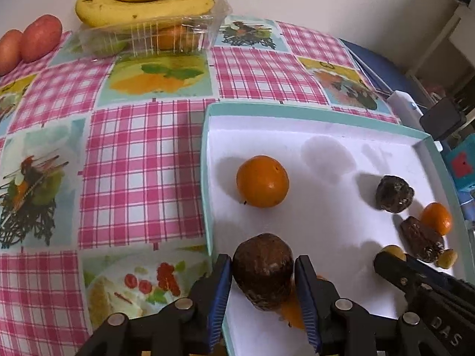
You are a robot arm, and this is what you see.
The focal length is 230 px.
1. What width must the gripper clear to close on the dark brown wrinkled fruit at (261, 261)?
A) 3cm
B) 7cm
A
2. What's the camera's distance to the tray at (334, 157)?
A) 37cm
B) 66cm
C) 119cm
D) 21cm
D
3. How far is the dark brown wrinkled fruit at (261, 261) from where the picture was taken?
A) 16cm
B) 11cm
B
